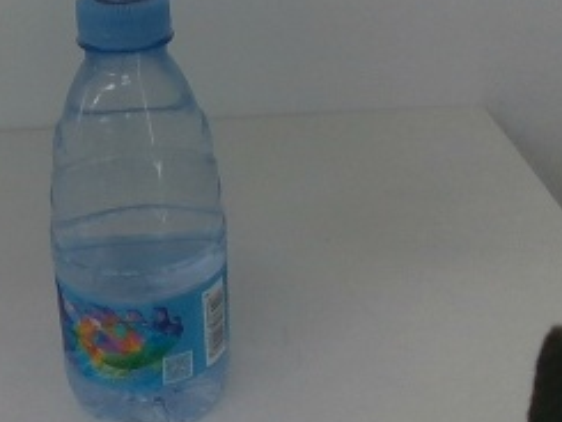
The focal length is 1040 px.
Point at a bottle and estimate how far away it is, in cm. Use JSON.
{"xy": [141, 258], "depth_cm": 36.5}
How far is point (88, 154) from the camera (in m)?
0.36
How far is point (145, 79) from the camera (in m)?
0.35
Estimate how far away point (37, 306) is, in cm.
48.2
